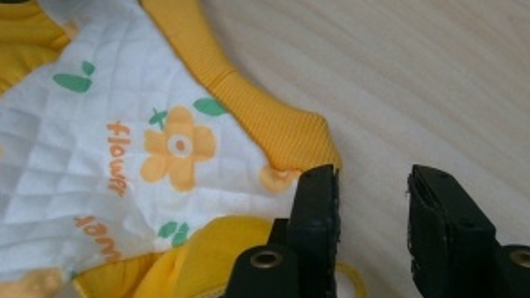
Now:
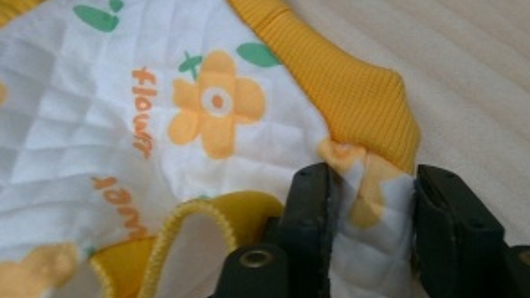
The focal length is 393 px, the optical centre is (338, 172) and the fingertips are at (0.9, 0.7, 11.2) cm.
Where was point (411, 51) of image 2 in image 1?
[332, 98]
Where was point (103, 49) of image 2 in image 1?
[80, 107]
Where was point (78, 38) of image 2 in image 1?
[59, 101]
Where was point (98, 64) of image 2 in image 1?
[76, 120]
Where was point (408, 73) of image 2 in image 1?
[330, 115]
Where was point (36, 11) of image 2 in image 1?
[24, 83]
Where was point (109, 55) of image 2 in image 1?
[85, 112]
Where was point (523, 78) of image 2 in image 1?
[420, 115]
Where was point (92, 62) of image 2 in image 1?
[71, 119]
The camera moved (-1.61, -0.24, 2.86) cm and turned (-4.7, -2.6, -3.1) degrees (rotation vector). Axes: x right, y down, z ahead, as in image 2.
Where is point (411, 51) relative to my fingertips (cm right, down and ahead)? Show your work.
In image 1: (332, 98)
Lens distortion: small
Corrected for the turn = (332, 98) rotated by (4.7, 2.6, 3.1) degrees = (355, 64)
Shift in x = 355 - 411 = -56 px
Pixels from centre = 355 - 338 = 17 px
Depth = (focal length * move right - pixels from centre * move ahead) / shift = (393 * (-1.61) - 17 * 2.86) / (-56) = (-632.73 - 48.62) / (-56) = -681.35 / (-56) = 12.2 cm
Right of the camera = (x - centre x) * depth / focal length = (411 - 338) * 12.2 / 393 = 2.3 cm
Down from the camera = (y - centre y) * depth / focal length = (51 - 172) * 12.2 / 393 = -3.8 cm
From the fingertips = (right, down, depth) - fingertips = (2.3, -3.8, 12.2) - (0.9, 0.7, 11.2) = (1.4, -4.5, 1.0) cm
Is that point where the fingertips would close? no
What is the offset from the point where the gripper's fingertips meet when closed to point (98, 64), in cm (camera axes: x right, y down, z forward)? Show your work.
In image 1: (76, 120)
Lens distortion: small, but the shift is too small to rely on once the turn is undone
Depth by eye ≈ 11.8 cm
Right of the camera = (x - centre x) * depth / focal length = (98 - 338) * 11.8 / 393 = -7.2 cm
Down from the camera = (y - centre y) * depth / focal length = (64 - 172) * 11.8 / 393 = -3.2 cm
From the fingertips = (right, down, depth) - fingertips = (-7.2, -3.2, 11.8) - (0.9, 0.7, 11.2) = (-8.1, -3.9, 0.6) cm
Is that point where the fingertips would close? no
